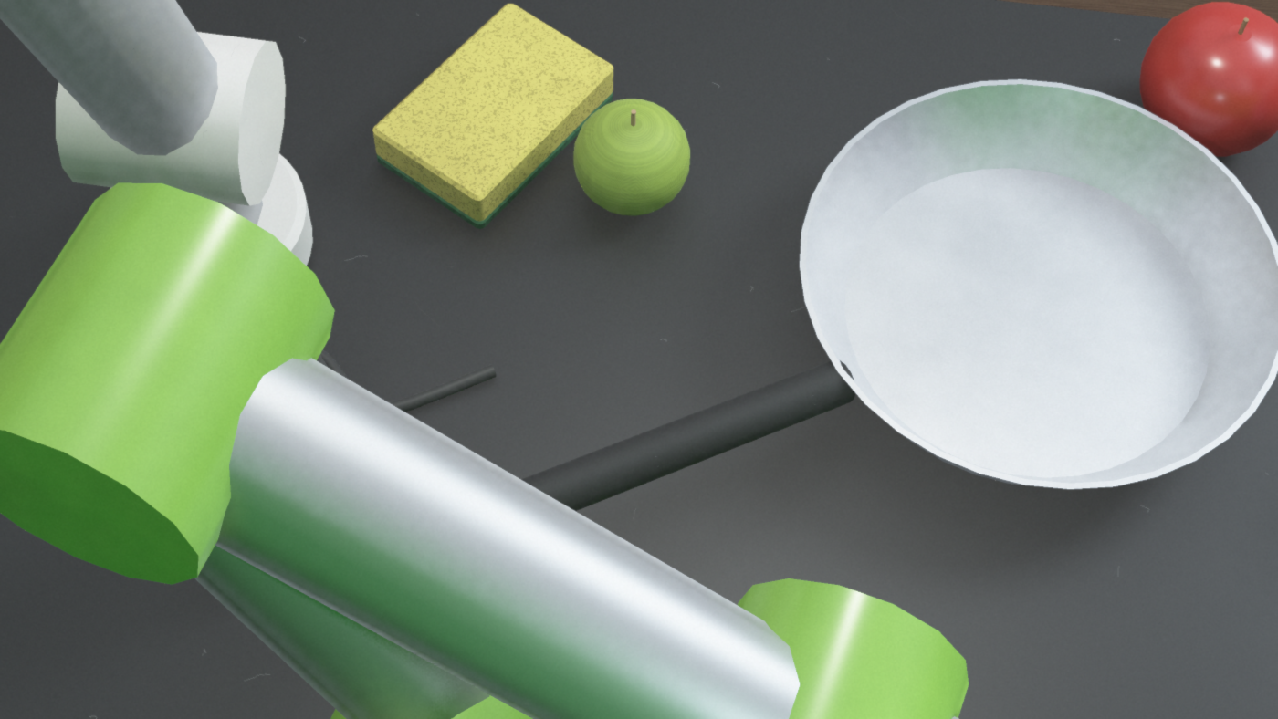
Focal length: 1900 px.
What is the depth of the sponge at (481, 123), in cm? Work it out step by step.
Physical size ~ 11.7 cm
Edge pixels: (417, 188), (567, 38)
Size in the image = sqrt((567 - 417)**2 + (188 - 38)**2) = 212 px
Distance from the camera = focal length * physical size / size in the image = 1900 * 11.7 / 212 = 104.9 cm
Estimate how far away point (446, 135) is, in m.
0.987
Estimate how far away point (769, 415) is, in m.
0.881
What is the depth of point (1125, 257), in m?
0.988
